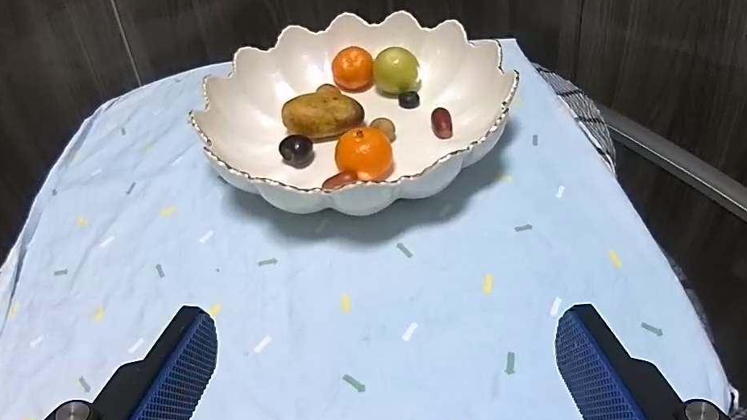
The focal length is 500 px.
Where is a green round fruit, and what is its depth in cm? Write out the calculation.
Pixel: (396, 68)
Edge pixels: (396, 46), (396, 97)
Apparent size = 97 - 46 = 51 px
Actual size ≈ 5.2 cm
Distance from the camera = focal length × actual size / apparent size = 500 × 5.2 / 51 = 51.0 cm
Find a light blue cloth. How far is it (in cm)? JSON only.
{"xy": [346, 345], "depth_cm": 30.2}
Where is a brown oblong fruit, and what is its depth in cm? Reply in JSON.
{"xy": [322, 113], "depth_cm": 44.5}
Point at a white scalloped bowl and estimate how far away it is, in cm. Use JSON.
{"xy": [459, 87], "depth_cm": 48.6}
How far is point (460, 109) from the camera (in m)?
0.47
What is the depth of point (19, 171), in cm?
58.5
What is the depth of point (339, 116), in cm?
44.6
